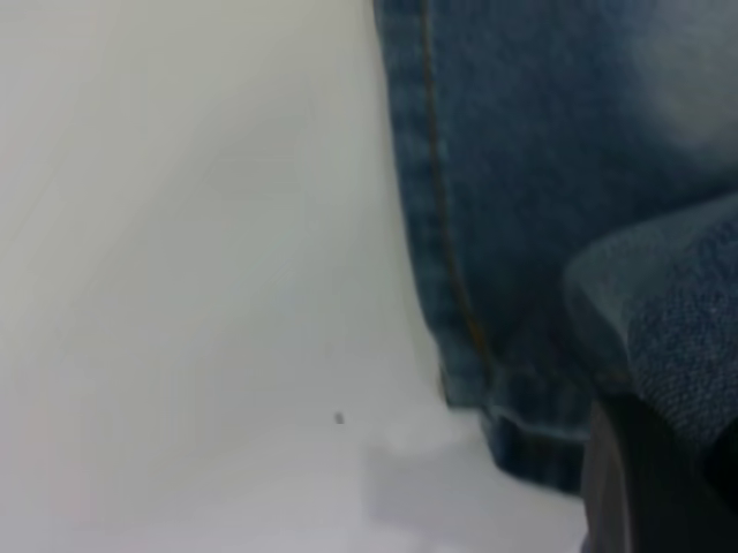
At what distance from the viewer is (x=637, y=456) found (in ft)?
0.339

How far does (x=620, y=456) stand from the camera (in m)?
0.105

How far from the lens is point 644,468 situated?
100 mm

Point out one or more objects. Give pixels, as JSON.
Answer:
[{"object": "leg hem", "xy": [506, 425]}]

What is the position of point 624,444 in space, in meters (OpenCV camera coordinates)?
(0.037, 0.024, 0.107)

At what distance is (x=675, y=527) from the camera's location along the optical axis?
86 mm

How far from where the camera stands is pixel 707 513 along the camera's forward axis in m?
0.092

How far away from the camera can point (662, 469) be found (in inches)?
3.96

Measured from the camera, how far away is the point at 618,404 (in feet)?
0.402

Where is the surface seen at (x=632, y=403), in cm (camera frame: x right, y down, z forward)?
(4.3, 2.0, 11.9)

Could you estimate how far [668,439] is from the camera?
0.109 meters
